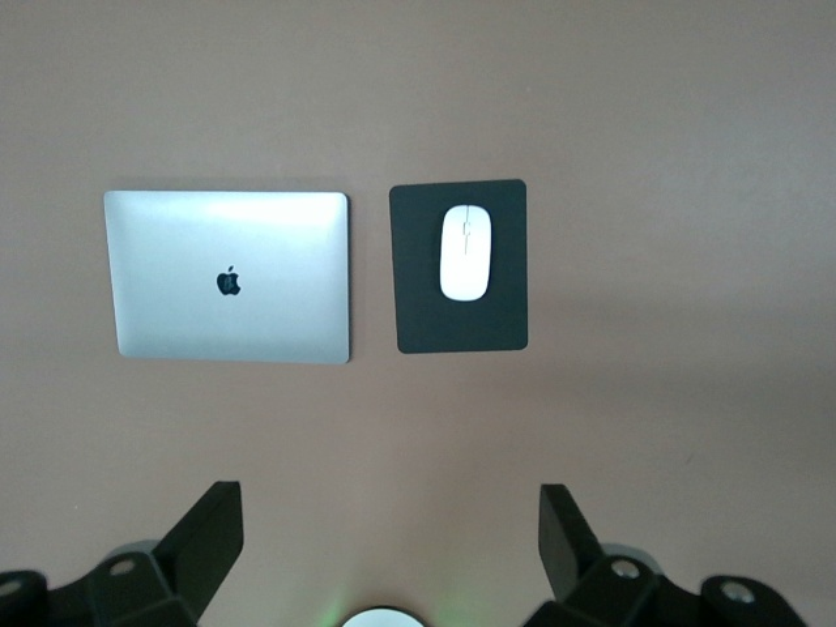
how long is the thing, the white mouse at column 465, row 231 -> 11.4 cm
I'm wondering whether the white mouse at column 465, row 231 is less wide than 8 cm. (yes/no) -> yes
